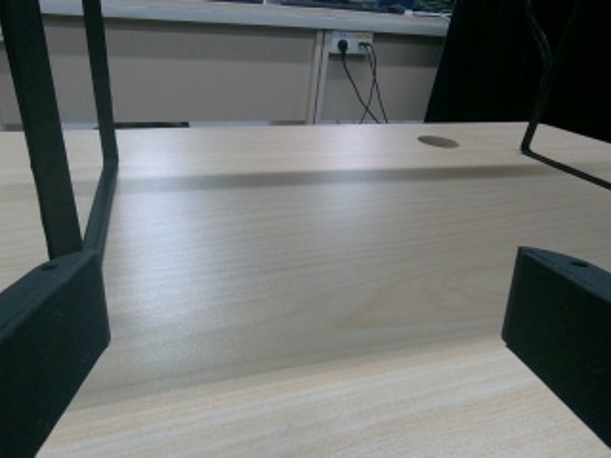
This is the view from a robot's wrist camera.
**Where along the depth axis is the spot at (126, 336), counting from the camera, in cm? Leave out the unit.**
19.8

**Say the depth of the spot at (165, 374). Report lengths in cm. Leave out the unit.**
18.1

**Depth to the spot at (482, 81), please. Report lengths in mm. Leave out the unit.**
1392

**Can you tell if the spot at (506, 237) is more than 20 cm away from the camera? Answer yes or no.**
yes

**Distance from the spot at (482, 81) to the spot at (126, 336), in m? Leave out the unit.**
1.463

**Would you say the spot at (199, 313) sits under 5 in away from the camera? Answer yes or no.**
no

